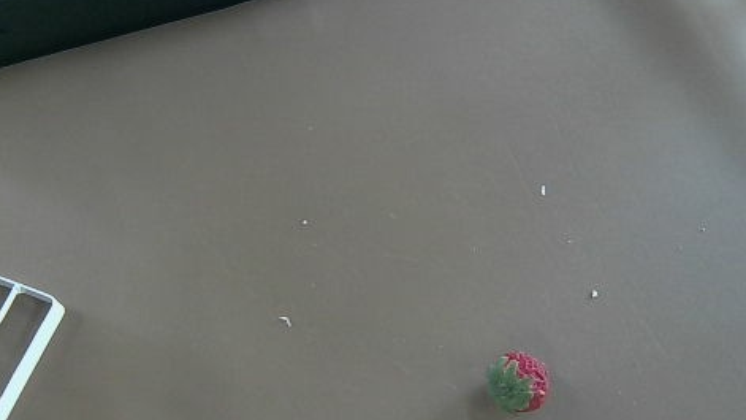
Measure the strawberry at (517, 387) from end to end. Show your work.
Physical size ≈ 3.0 cm
Edge pixels: (517, 352), (517, 411)
Size in pixels = 411 - 352 = 59 px
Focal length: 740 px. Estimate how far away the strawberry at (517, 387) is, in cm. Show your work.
Distance = focal length × physical size / size in pixels = 740 × 3.0 / 59 = 37.6 cm
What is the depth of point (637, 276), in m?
0.429
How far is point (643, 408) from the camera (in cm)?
39.9
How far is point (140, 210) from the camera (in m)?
0.452
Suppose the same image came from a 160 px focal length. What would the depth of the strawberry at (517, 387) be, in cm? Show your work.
Distance = focal length × physical size / size in pixels = 160 × 3.0 / 59 = 8.1 cm
